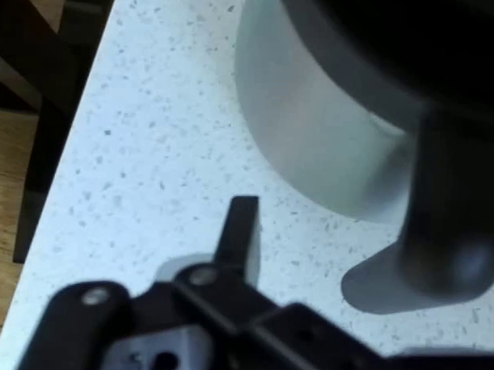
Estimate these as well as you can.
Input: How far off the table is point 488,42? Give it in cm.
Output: 17.4
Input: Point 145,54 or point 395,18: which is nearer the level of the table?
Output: point 145,54
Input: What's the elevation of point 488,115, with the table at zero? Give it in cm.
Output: 17.3
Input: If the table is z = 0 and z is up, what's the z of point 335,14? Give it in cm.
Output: 17.0
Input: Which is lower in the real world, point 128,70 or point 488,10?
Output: point 128,70
